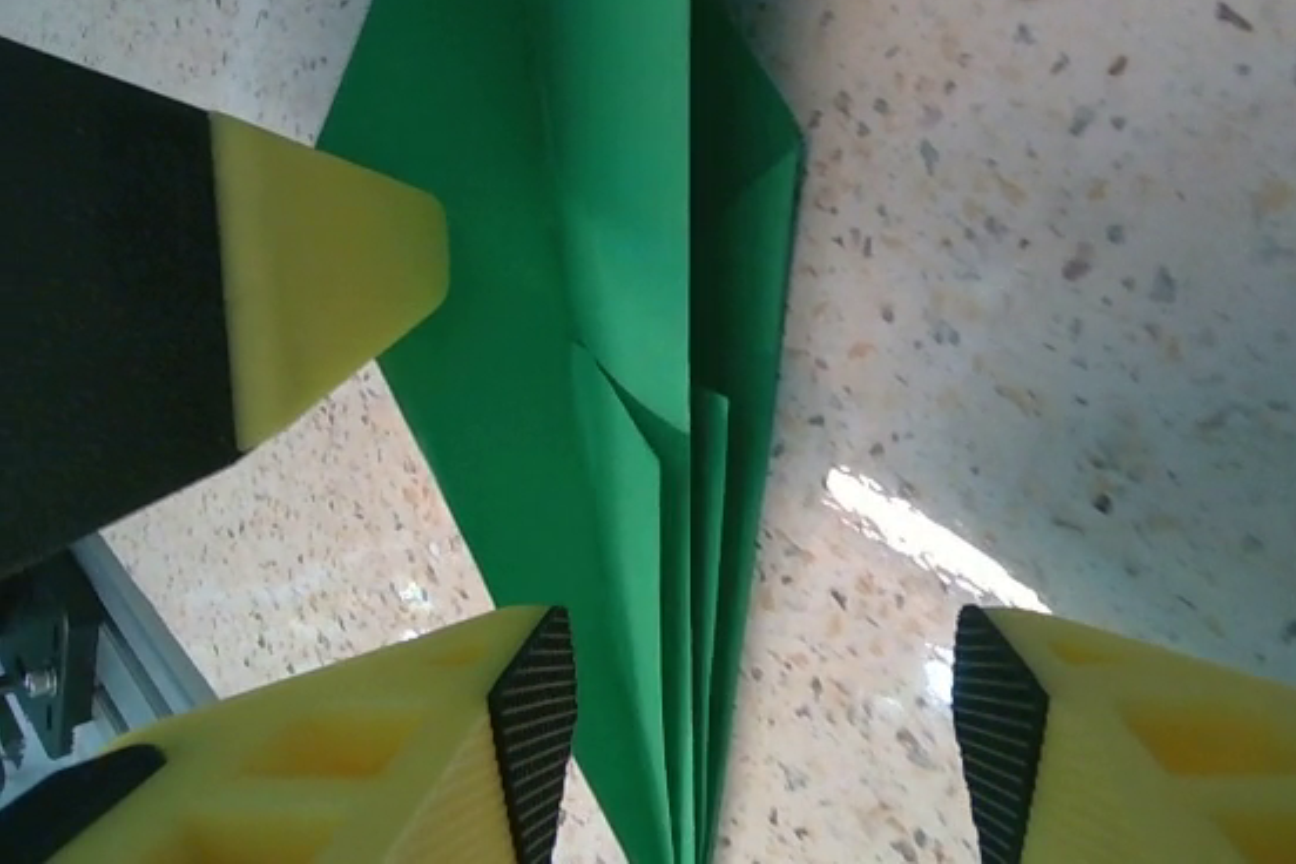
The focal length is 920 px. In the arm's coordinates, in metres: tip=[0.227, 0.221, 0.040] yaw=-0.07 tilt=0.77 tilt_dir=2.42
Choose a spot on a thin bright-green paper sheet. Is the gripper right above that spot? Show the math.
Thin bright-green paper sheet: pixel (520, 83)
Spot straight below the gripper: (925, 567)
Gap right in the image ≈ -0.067 m
Gap up in the image ≈ 0.070 m
Image right, in the arm's axes = (cos(yaw), sin(yaw)) = (cos(-0.07), sin(-0.07)) = (0.998, -0.070)
Image up, in the arm's axes = (-sin(yaw), cos(yaw)) = (0.070, 0.998)
Move = gap right * image right + gap up * image up = -0.067 * (0.998, -0.070) + 0.070 * (0.070, 0.998) = (-0.062, 0.075) m
Goal = tip + move = (0.227, 0.221) + (-0.062, 0.075) = (0.165, 0.296) m
Distance to move = sqrt((-0.062)^2 + 0.075^2) = 0.097 m
Lined up (within 0.02 m)? 0.097 >= 0.02, so no
